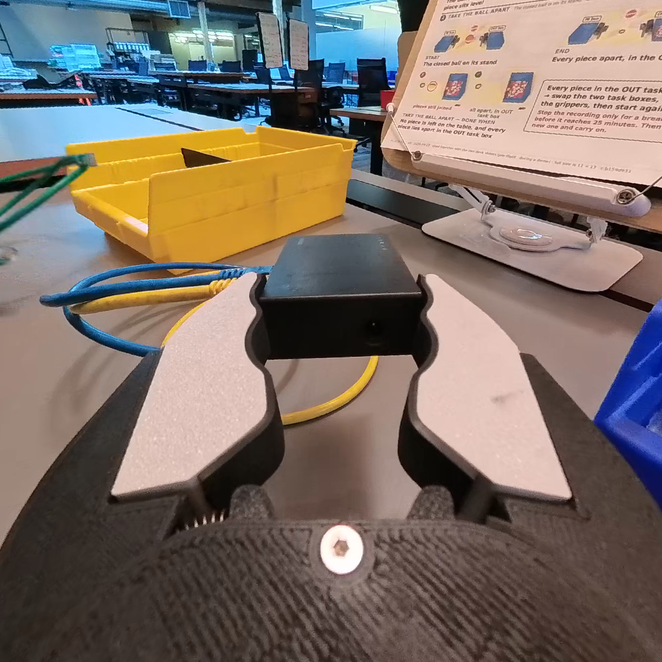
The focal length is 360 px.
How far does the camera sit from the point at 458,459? about 68 millimeters
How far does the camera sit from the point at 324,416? about 226 millimeters
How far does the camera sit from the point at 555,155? about 290 millimeters
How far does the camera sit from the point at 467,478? about 66 millimeters
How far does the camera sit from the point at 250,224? about 397 millimeters
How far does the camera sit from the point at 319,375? about 254 millimeters
